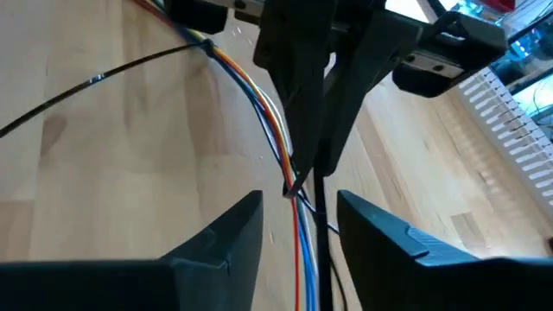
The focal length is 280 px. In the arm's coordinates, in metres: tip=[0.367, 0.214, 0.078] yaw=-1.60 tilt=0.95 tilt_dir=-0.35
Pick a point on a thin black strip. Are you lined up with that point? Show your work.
Thin black strip: pixel (18, 122)
Where the gripper would land, going straight down: (234, 250)
Offset right in the image ≈ -0.137 m
Offset up in the image ≈ 0.060 m
Image right, in the arm's axes = (cos(yaw), sin(yaw)) = (cos(-1.60), sin(-1.60)) = (-0.029, -1.000)
Image up, in the arm's axes = (-sin(yaw), cos(yaw)) = (1.000, -0.029)
Move = offset right × image right + offset up × image up = -0.137 × (-0.029, -1.000) + 0.060 × (1.000, -0.029) = (0.064, 0.135) m
Goal = tip + move = (0.367, 0.214) + (0.064, 0.135) = (0.431, 0.349) m
Length of the move = √(0.064² + 0.135²) = 0.149 m
Lined up (within 0.02 m)? 0.149 ≥ 0.02, so no
